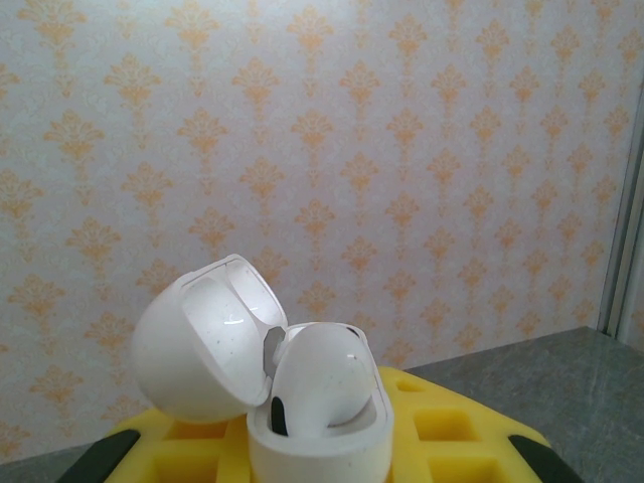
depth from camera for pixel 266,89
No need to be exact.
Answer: 0.50 meters
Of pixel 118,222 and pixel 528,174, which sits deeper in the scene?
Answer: pixel 528,174
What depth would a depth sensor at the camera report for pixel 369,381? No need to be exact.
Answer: 0.06 meters
